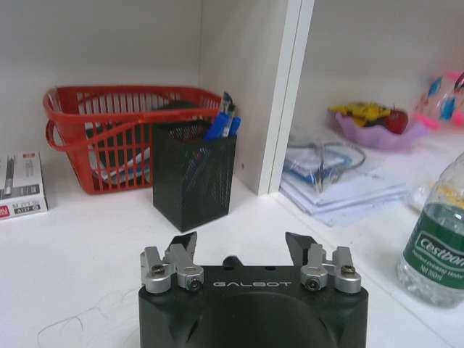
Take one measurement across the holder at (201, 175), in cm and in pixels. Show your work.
True size ≈ 9.7 cm
Endpoints: (151, 175), (232, 175)
Size in pixels = 232 − 151 = 81 px
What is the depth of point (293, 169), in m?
0.441
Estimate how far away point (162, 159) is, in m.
0.319
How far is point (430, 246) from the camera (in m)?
0.250
